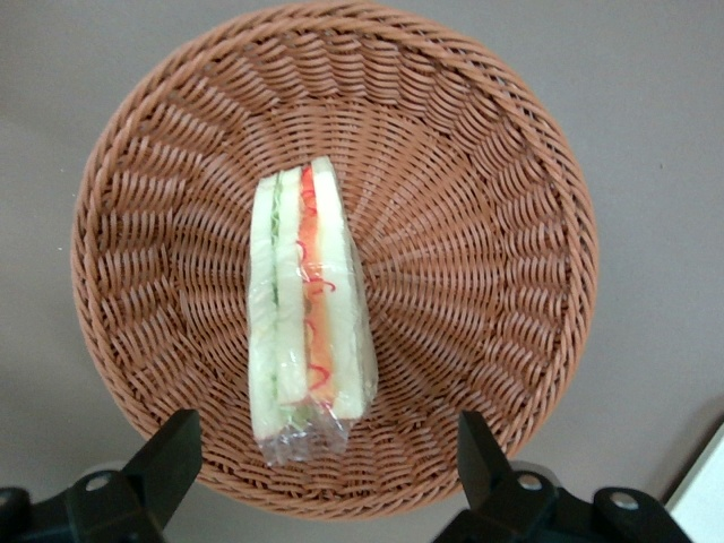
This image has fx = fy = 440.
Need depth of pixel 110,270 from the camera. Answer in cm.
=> 25.5 centimeters
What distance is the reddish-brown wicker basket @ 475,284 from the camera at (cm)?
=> 28.0 centimeters
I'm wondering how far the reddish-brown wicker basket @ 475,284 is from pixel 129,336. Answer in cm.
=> 21.7 centimeters
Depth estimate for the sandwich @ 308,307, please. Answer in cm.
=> 20.2 centimeters
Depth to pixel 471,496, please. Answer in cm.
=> 12.7 centimeters
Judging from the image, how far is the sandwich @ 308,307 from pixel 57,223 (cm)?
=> 21.1 centimeters
